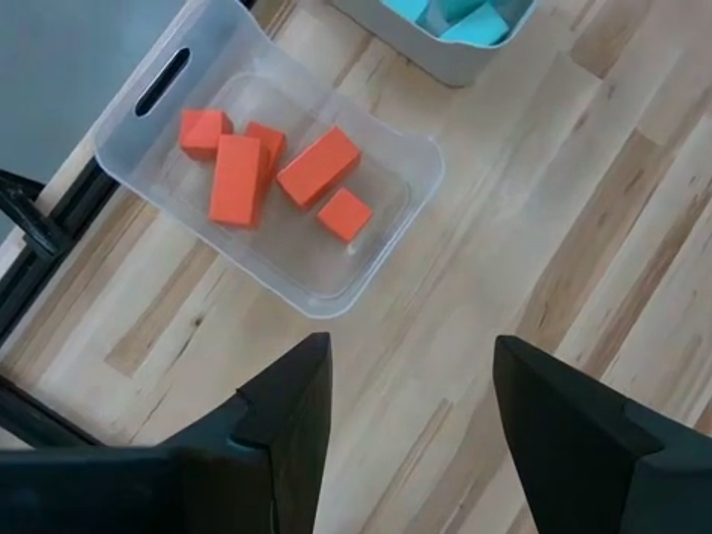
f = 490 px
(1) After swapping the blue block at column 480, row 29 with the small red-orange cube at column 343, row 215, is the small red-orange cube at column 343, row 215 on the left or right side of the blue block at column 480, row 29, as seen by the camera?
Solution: right
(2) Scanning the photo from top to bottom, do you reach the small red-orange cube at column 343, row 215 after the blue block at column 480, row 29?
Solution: yes
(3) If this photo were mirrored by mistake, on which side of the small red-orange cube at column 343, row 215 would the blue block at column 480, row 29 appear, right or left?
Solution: left
